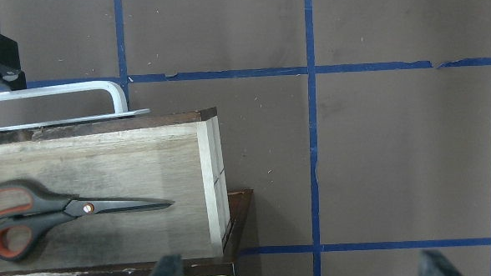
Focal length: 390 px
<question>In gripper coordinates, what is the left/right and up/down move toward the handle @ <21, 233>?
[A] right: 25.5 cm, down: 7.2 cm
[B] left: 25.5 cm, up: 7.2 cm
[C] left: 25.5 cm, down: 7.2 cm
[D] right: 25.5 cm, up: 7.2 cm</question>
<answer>C</answer>
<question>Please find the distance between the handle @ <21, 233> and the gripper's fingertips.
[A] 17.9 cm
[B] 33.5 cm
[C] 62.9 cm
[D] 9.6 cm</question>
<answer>B</answer>
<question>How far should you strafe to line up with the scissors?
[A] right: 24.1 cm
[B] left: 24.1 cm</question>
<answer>B</answer>
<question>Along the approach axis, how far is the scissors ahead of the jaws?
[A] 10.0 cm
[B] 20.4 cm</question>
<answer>B</answer>
